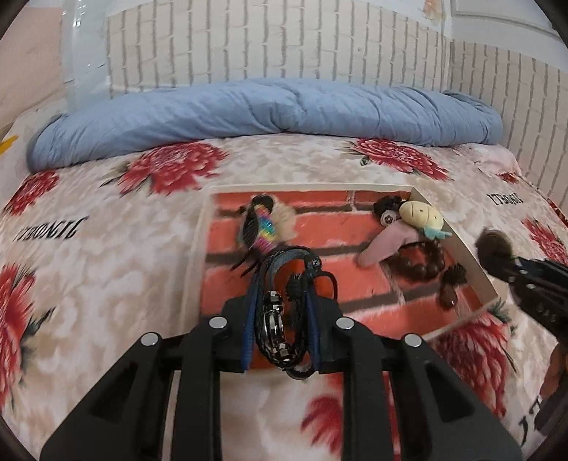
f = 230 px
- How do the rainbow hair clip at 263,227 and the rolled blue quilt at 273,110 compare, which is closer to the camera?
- the rainbow hair clip
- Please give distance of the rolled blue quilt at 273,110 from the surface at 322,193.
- 34.5 centimeters
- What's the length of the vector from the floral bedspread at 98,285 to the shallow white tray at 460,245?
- 45.5 centimeters
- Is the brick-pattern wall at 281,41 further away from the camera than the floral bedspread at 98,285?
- yep
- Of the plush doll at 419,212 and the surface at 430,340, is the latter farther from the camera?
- nope
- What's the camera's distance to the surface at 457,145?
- 65.2 centimeters
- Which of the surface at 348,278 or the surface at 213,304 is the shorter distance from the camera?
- the surface at 213,304
